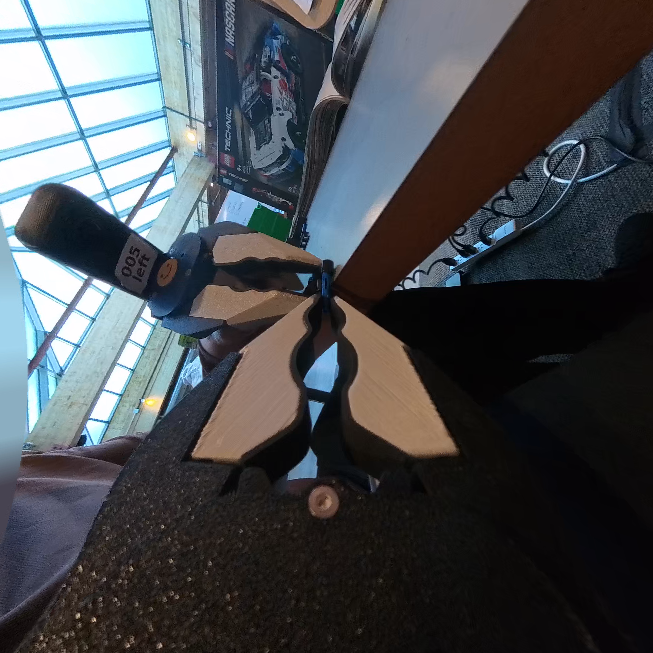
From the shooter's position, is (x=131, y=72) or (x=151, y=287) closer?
(x=151, y=287)

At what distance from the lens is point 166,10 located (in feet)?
14.592

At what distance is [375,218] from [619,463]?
120 millimetres

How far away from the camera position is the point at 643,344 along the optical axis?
102 mm

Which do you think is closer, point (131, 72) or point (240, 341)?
point (240, 341)

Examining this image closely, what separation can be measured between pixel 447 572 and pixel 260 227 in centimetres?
62.6

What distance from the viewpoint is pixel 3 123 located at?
3770 millimetres

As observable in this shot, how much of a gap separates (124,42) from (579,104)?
7406mm

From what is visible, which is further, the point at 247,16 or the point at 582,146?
the point at 582,146

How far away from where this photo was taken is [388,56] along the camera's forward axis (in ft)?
0.613

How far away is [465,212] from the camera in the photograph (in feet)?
0.344

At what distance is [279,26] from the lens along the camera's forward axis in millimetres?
521

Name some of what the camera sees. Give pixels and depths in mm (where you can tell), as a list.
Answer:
- short blue pin [324, 295]
- lego box [262, 106]: 657 mm

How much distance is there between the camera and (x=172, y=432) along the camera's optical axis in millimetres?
68

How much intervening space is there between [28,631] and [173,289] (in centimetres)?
22.2

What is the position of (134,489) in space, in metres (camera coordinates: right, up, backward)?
(-0.040, -0.034, -0.057)

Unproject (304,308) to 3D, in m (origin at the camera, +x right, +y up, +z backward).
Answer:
(-0.010, 0.008, -0.121)

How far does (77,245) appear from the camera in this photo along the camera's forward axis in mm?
173
